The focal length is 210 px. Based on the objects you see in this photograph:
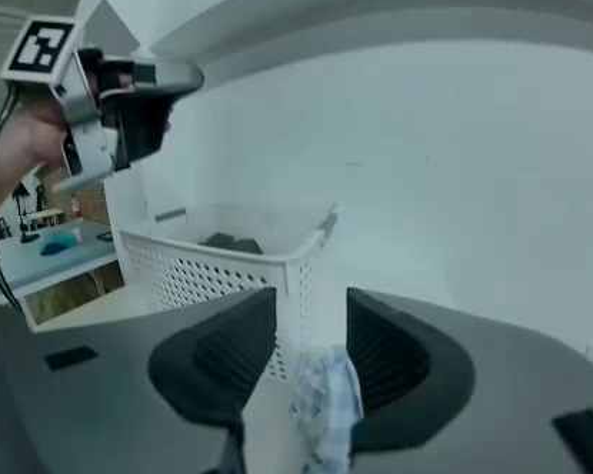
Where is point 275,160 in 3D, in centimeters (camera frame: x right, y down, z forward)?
(-6.3, -21.3, 57.9)

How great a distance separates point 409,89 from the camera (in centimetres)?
37.7

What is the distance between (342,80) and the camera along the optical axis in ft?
1.409

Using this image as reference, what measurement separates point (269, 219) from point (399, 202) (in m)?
0.311

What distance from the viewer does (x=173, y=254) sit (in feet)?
0.894

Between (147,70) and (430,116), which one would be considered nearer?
(147,70)

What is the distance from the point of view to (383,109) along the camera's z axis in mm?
419

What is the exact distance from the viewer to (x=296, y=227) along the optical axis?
0.453m

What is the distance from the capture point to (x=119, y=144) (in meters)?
0.185

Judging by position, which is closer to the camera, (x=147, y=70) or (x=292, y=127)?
(x=147, y=70)

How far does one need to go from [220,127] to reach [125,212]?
18.74 inches

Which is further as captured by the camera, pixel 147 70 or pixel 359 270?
pixel 359 270

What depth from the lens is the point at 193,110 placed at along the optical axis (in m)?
0.641

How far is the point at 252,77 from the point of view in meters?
0.516

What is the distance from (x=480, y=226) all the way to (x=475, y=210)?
43 mm

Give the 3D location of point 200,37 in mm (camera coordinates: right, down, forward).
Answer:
(-316, -594, 462)

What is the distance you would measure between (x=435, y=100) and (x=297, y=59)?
370 millimetres
